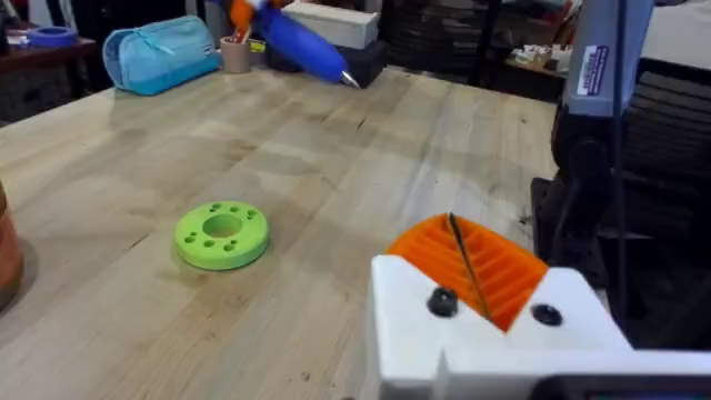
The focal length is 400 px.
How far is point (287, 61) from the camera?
85.7 centimetres

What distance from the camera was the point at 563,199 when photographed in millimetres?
454

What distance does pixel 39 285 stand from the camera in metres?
0.345

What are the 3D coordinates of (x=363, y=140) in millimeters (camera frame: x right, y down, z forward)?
(18, -101, 642)

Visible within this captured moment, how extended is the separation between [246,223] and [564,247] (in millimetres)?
341

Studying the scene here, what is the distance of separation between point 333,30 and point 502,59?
1.218 m

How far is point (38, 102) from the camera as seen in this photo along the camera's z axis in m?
2.308

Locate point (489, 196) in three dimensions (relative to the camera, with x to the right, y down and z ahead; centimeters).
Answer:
(18.6, -1.1, 54.8)

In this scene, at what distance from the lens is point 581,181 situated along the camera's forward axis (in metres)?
0.402

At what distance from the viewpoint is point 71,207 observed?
432 mm

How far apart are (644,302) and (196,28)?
1.516 meters

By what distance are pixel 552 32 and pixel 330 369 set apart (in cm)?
195.9

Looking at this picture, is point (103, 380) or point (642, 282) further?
point (642, 282)

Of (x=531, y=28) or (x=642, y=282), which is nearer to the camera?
(x=642, y=282)

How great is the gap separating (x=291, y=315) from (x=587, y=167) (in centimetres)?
31.9

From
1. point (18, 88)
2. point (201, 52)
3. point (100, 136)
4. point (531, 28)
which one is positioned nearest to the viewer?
point (100, 136)

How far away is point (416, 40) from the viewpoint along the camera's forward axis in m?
1.636

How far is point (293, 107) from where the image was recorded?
719 millimetres

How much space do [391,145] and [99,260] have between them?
42.5 cm

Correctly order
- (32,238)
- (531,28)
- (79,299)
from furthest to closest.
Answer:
(531,28) > (32,238) > (79,299)

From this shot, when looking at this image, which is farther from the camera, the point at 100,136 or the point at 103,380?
the point at 100,136

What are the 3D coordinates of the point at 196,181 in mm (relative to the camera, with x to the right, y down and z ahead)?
(-192, -28, 497)

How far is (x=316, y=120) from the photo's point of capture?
2.248 ft
